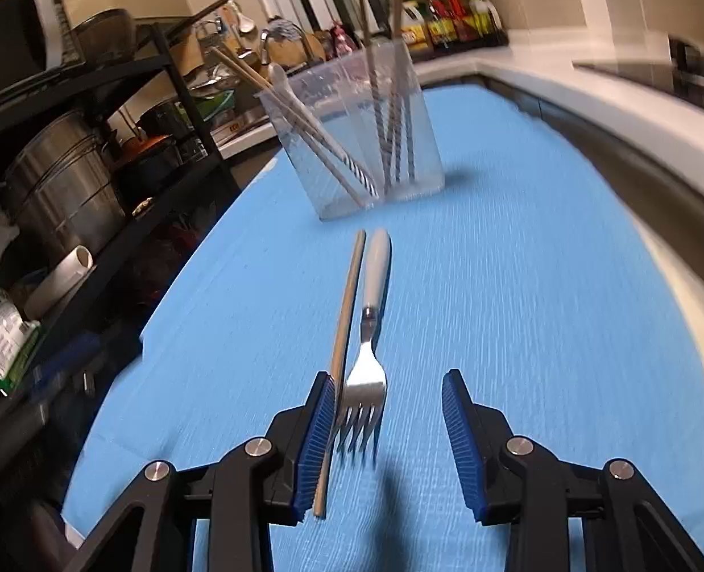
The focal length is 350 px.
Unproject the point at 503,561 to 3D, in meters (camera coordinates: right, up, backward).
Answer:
(0.054, -0.104, -0.092)

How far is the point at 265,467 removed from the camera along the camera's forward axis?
0.235 ft

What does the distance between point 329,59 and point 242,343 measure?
55.79 inches

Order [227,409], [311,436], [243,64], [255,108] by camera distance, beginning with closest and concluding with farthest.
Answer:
1. [311,436]
2. [227,409]
3. [243,64]
4. [255,108]

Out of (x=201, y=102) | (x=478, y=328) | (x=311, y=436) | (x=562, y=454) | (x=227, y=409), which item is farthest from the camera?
(x=201, y=102)

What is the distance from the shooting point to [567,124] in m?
0.409

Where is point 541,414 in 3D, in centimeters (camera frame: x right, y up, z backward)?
(8.4, -5.8, -13.2)

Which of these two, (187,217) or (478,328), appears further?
(187,217)

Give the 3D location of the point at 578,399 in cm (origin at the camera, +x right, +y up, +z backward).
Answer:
(10.2, -5.2, -12.9)

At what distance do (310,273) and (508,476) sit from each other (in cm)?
25.2

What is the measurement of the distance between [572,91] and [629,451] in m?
0.425

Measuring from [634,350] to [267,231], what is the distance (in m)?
0.389

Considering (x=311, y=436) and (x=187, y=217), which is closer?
(x=311, y=436)

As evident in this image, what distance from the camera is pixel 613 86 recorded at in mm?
294

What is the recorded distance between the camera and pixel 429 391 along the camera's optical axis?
0.551 feet

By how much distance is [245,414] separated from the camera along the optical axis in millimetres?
204

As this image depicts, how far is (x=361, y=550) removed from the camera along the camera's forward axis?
117 mm

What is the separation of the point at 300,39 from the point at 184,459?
1380 millimetres

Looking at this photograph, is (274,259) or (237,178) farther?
(237,178)

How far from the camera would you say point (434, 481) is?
13.1 cm

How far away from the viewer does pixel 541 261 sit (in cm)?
20.3

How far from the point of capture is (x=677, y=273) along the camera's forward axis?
0.148 meters

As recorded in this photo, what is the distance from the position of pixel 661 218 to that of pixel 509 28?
3.569 feet
